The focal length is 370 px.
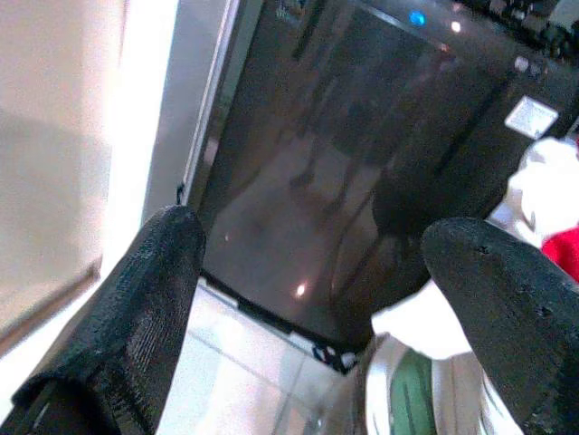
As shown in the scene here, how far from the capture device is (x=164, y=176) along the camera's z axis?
0.749 metres

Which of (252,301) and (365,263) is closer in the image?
(365,263)

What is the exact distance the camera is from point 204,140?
2.560 feet

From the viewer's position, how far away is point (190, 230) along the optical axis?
0.089 meters

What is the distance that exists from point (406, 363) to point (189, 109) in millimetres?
562

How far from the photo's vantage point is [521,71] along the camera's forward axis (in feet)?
1.816

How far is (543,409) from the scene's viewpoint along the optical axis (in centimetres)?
6.5

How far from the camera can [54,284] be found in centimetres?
77.9

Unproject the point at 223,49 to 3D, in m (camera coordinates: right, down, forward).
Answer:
(-0.121, -0.298, 0.659)

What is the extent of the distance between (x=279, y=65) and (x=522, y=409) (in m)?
0.671

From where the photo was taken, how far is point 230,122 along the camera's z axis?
2.492ft

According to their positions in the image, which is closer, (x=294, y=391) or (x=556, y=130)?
(x=556, y=130)

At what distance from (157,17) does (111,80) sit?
13.2 cm

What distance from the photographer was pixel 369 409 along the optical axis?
0.445 meters

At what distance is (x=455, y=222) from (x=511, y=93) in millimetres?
596

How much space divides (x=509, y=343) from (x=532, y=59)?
0.629 meters

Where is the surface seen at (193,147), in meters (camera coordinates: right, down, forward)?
(-0.208, -0.144, 0.785)

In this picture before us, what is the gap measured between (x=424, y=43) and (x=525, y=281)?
0.599 metres

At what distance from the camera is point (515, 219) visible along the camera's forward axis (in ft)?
1.052

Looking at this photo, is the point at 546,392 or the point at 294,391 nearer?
the point at 546,392

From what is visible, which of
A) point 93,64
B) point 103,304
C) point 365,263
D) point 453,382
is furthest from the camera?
point 365,263

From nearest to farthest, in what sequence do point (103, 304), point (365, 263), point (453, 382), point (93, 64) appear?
point (103, 304) → point (453, 382) → point (93, 64) → point (365, 263)

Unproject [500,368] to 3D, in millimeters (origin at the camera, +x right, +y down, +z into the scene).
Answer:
(43, 32, 76)
